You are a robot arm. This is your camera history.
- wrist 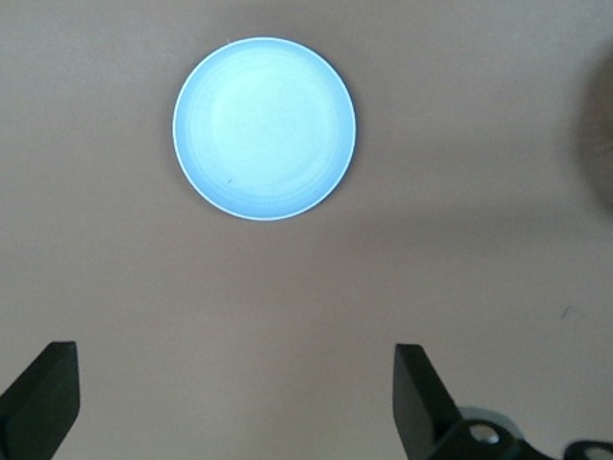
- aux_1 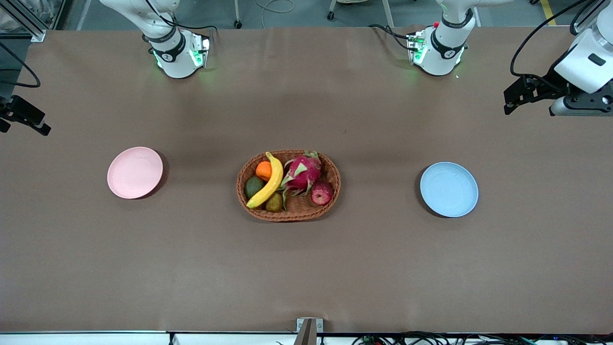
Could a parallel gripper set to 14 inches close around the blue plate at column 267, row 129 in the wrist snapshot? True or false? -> true
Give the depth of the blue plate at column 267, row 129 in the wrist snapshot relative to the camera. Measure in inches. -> 23.6 inches
